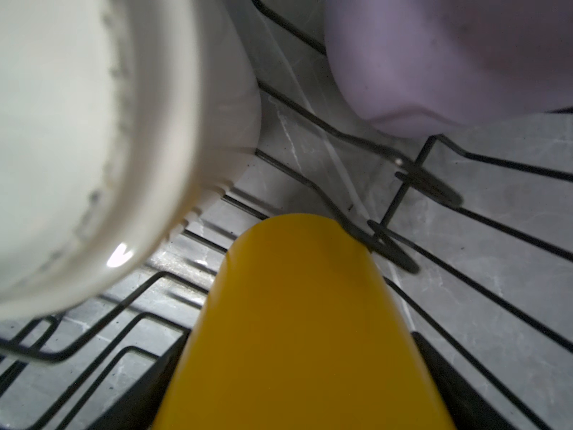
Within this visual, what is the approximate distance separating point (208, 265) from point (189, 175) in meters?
0.128

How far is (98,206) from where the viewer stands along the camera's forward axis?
0.113 feet

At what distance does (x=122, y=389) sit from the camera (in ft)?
0.594

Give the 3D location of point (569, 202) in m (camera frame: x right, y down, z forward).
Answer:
(0.189, -0.008, 0.150)

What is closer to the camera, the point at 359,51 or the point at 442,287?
the point at 359,51

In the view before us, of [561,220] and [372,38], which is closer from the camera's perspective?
[372,38]

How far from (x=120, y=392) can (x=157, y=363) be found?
15.6 centimetres

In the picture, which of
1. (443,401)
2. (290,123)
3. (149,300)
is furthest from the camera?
(149,300)

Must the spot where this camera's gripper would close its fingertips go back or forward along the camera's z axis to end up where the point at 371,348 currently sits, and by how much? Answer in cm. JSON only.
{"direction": "back", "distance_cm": 3.9}

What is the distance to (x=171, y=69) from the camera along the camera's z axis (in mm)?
31

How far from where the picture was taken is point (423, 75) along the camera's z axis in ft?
0.201

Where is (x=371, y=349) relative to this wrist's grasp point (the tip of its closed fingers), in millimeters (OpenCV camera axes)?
(16, -18, -39)

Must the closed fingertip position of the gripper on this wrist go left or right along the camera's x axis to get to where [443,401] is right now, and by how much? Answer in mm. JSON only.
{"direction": "right", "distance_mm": 33}

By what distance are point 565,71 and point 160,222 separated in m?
0.077

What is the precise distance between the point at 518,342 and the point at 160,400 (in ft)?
0.805

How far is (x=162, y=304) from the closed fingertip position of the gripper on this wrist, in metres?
0.108

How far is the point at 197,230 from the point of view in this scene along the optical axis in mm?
150

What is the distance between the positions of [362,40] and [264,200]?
9.2cm

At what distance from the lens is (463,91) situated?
0.191ft

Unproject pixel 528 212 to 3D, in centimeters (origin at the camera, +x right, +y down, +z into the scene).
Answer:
(16.1, -0.1, 15.1)

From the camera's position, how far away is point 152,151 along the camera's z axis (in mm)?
33

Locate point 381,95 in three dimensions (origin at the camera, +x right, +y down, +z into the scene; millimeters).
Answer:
(33, -38, 79)

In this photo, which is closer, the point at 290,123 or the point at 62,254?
the point at 62,254

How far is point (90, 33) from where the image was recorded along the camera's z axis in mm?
29

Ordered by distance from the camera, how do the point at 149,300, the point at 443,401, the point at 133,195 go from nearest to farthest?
the point at 133,195 < the point at 443,401 < the point at 149,300

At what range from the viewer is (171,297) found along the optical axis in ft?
0.531
